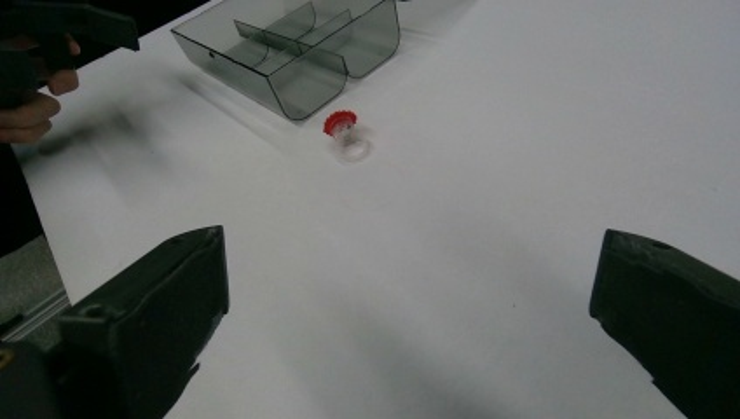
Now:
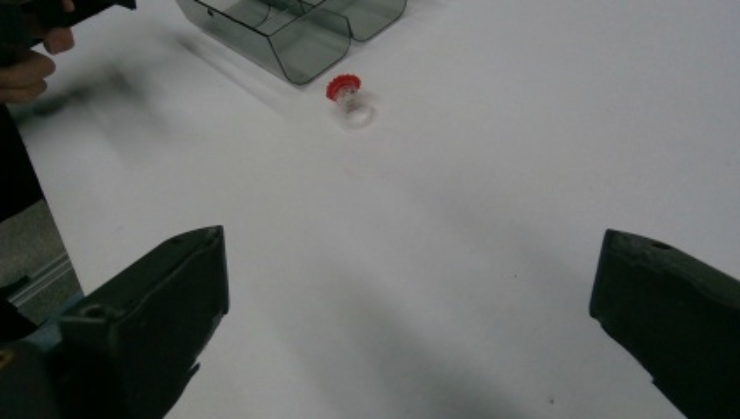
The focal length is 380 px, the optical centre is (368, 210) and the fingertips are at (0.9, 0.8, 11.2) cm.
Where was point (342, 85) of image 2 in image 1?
[339, 121]
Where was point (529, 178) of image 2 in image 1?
[525, 206]
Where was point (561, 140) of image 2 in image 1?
[555, 168]
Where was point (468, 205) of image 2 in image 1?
[465, 234]
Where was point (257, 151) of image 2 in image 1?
[256, 185]
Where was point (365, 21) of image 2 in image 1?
[360, 59]
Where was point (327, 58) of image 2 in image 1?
[323, 95]
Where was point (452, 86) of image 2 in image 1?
[446, 119]
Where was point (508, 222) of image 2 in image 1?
[506, 250]
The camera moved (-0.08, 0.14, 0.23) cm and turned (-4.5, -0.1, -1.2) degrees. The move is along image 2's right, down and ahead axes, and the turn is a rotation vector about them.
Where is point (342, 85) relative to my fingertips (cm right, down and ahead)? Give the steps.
Same point in image 1: (339, 121)
Lens distortion: small
Corrected for the turn = (339, 121) rotated by (4.5, 0.1, 1.2) degrees = (341, 88)
Parallax in y = 88 − 85 = 3 px, too small to triangulate
Depth ≈ 23.7 cm
Right of the camera = (x − centre x) × depth ÷ focal length = (342 − 368) × 23.7 ÷ 380 = -1.6 cm
Down from the camera = (y − centre y) × depth ÷ focal length = (85 − 210) × 23.7 ÷ 380 = -7.8 cm
Offset = (right, down, depth) − fingertips = (-1.6, -7.8, 23.7) − (0.9, 0.8, 11.2) = (-2.5, -8.6, 12.5) cm
Is that point where the fingertips would close? no
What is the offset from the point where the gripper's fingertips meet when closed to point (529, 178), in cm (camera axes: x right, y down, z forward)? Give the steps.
Same point in image 1: (525, 206)
Lens distortion: small
Corrected for the turn = (525, 206) rotated by (4.5, 0.1, 1.2) degrees = (527, 179)
Parallax in x = 527 − 529 = -2 px, too small to triangulate
Depth ≈ 18.2 cm
Right of the camera = (x − centre x) × depth ÷ focal length = (529 − 368) × 18.2 ÷ 380 = 7.7 cm
Down from the camera = (y − centre y) × depth ÷ focal length = (178 − 210) × 18.2 ÷ 380 = -1.5 cm
Offset = (right, down, depth) − fingertips = (7.7, -1.5, 18.2) − (0.9, 0.8, 11.2) = (6.8, -2.3, 7.0) cm
Is that point where the fingertips would close? no
